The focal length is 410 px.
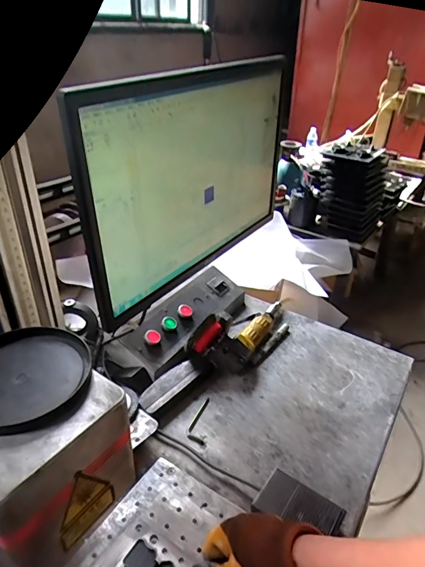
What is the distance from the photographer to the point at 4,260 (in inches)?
15.56

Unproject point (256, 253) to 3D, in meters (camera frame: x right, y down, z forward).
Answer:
(0.208, -0.145, 1.944)

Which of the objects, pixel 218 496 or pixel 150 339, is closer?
pixel 218 496

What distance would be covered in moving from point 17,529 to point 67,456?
44 mm

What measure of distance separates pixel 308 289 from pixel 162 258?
1.249 meters

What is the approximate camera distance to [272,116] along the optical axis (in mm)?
653

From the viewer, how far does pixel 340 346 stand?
0.829 meters

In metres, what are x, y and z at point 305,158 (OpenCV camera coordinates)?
(0.542, -0.723, 2.371)

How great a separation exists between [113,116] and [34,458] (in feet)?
1.080

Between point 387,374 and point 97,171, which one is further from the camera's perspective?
point 387,374

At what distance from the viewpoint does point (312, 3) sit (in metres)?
2.344

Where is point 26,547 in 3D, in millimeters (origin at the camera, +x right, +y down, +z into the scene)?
(-109, 154, 239)

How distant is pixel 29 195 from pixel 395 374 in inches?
27.41

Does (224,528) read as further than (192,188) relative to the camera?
No

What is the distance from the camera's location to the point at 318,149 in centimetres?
233.7

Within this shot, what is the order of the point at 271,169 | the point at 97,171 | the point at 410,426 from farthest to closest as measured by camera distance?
1. the point at 410,426
2. the point at 271,169
3. the point at 97,171

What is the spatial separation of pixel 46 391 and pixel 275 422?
471 mm

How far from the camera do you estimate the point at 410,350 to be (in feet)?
6.649

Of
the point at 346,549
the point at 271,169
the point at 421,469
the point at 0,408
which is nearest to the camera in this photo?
the point at 0,408

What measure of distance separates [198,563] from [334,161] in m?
1.540

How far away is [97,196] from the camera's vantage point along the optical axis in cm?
44.2

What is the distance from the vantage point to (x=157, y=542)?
47.8 centimetres

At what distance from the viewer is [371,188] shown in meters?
1.767
